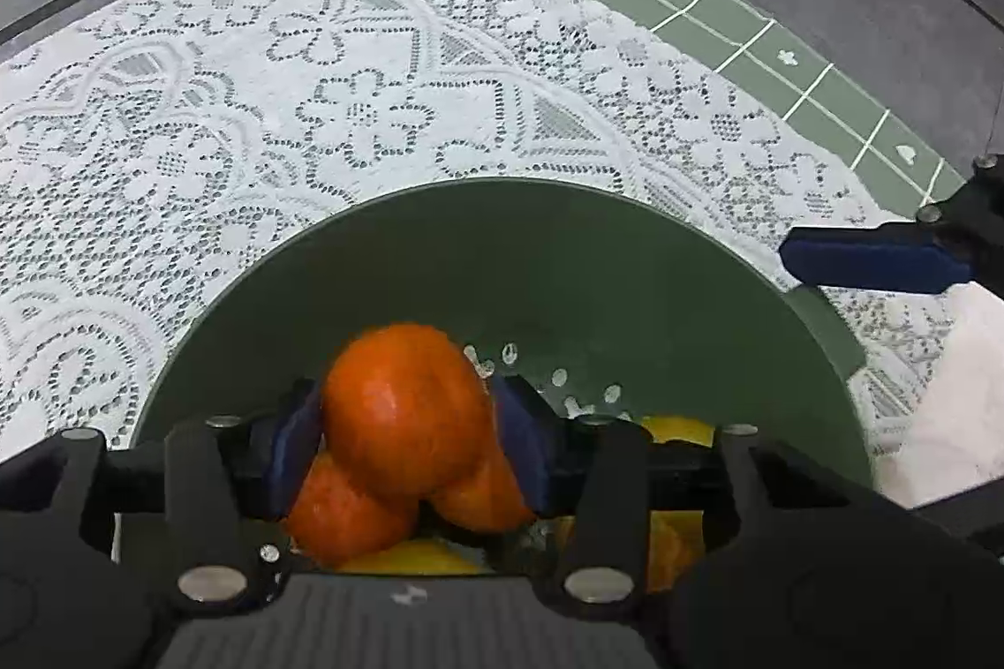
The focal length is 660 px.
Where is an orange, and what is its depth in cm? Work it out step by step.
Location: (406, 405)
Endpoints: (329, 448), (477, 374)
Span in the image = sqrt((477 - 329)**2 + (448 - 374)**2) = 165 px
Actual span ~ 4.0 cm
Depth = focal length * actual span / span in the image = 660 * 4.0 / 165 = 16.0 cm
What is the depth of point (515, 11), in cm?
37.0
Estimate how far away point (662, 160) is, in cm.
30.4
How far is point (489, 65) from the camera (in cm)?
33.9
